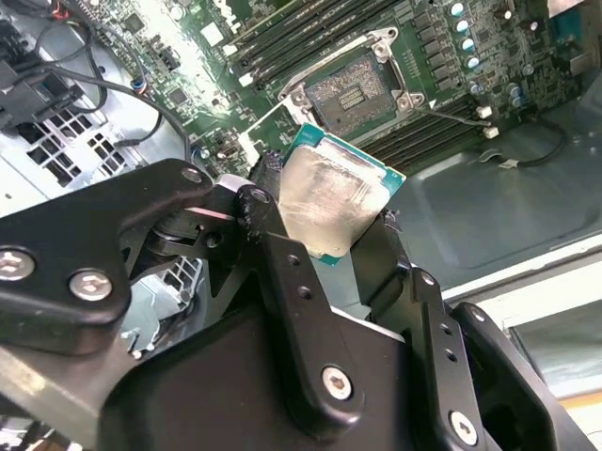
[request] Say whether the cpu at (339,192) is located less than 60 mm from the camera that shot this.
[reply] No.
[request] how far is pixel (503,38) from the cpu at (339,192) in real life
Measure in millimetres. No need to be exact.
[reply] Around 228 mm.
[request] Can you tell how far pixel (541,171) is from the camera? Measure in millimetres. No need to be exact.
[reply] Estimated at 266 mm.
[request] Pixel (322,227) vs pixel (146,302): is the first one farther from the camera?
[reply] No.
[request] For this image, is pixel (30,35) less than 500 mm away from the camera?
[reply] Yes.
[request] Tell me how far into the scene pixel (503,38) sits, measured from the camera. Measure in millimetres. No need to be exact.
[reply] About 273 mm.
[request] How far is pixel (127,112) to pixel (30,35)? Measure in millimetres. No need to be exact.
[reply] ~83 mm
